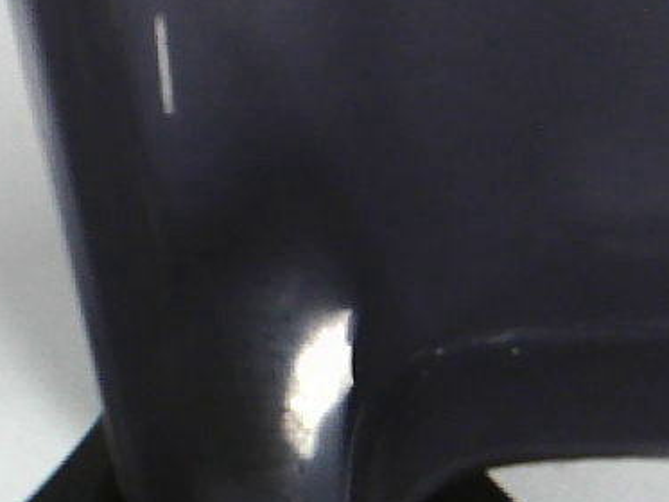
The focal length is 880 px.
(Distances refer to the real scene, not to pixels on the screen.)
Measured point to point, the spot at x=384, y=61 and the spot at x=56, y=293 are 2.2 in apart.
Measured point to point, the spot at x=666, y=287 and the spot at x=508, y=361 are 0.9 in apart.
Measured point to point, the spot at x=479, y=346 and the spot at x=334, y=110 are 1.5 in apart.
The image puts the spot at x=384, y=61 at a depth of 4.3 in.
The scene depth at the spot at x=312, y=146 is 4.4 in.
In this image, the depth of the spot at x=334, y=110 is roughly 4.3 in.
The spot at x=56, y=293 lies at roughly 4.9 in from the camera.
